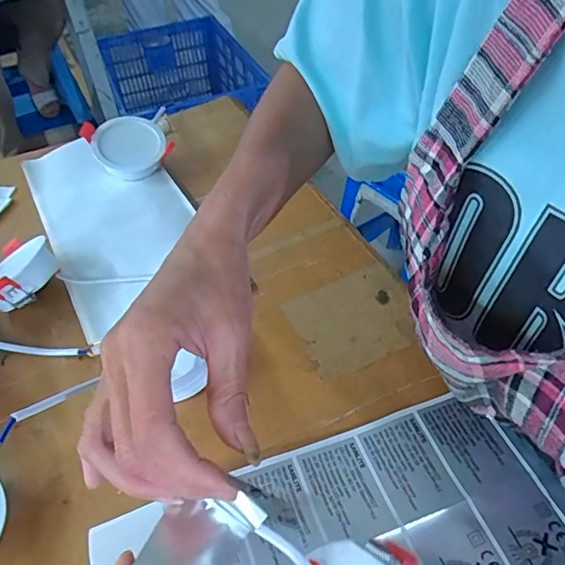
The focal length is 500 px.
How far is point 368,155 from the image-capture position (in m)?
0.353

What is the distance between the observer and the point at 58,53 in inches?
76.84

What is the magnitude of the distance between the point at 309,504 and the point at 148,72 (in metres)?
2.206

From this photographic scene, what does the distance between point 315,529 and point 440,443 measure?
0.094 metres

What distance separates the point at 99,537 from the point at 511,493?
0.783ft

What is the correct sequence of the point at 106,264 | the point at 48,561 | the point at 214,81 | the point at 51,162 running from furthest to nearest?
the point at 214,81 → the point at 51,162 → the point at 106,264 → the point at 48,561

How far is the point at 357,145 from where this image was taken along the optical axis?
0.351 meters

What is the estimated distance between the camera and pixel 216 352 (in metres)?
0.224

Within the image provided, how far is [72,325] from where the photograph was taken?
15.80 inches

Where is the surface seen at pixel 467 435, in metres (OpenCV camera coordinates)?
(0.116, 0.096, 0.308)

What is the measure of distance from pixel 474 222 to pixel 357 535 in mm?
181

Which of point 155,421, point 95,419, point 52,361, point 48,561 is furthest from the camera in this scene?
point 52,361

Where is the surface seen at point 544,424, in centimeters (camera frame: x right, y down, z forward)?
(11.3, 6.1, 21.2)

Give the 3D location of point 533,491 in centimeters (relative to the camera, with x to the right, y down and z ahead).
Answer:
(14.3, 11.9, 27.7)

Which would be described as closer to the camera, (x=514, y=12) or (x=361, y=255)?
(x=514, y=12)

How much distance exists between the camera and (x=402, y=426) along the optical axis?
0.315m

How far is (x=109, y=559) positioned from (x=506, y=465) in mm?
238

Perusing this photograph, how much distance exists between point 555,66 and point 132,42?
2.138 meters

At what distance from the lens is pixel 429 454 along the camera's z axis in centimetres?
30.1

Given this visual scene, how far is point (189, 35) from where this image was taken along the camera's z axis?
84.82 inches

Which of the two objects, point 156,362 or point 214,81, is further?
point 214,81

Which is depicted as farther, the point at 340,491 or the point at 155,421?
the point at 340,491

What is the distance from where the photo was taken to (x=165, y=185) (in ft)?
1.681
